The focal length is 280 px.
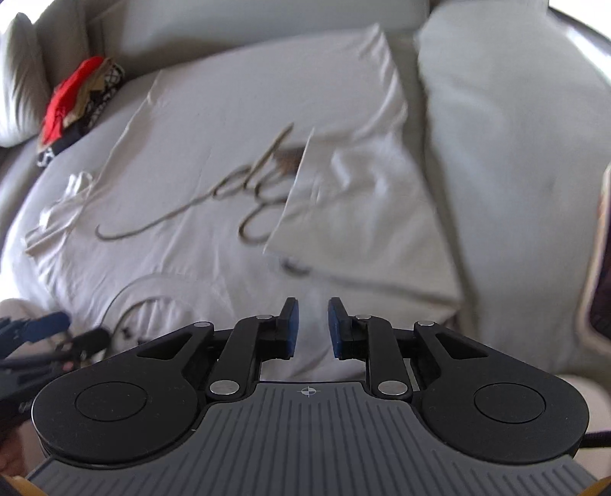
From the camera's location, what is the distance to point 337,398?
54 millimetres

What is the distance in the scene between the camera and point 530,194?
18.3cm

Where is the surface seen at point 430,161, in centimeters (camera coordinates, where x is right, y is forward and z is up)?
(12.3, 27.0, 8.4)

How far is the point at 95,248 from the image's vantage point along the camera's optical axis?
0.784ft

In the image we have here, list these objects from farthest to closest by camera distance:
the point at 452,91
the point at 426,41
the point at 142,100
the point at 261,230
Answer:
the point at 142,100 > the point at 426,41 > the point at 452,91 > the point at 261,230

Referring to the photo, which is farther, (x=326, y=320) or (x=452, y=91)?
(x=452, y=91)

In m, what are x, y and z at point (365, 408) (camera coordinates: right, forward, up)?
(0.011, 0.051, -0.035)

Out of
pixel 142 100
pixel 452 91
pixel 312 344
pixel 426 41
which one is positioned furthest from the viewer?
pixel 142 100

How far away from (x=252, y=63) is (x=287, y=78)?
0.108 m

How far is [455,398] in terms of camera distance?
50 millimetres

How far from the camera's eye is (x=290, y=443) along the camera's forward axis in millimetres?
41

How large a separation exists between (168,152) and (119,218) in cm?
10.9

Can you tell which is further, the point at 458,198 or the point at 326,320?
the point at 458,198

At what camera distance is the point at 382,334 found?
8.3 centimetres

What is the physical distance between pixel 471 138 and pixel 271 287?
236 mm

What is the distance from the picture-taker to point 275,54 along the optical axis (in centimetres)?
42.2

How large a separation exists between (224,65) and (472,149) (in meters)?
0.445

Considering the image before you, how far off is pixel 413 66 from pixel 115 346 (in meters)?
0.530

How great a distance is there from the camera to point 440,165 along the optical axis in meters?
0.257

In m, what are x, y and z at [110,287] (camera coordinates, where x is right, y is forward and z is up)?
(-0.187, 0.210, -0.042)

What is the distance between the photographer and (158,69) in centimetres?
55.5

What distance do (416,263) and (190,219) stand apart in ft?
0.637

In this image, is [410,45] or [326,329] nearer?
[326,329]
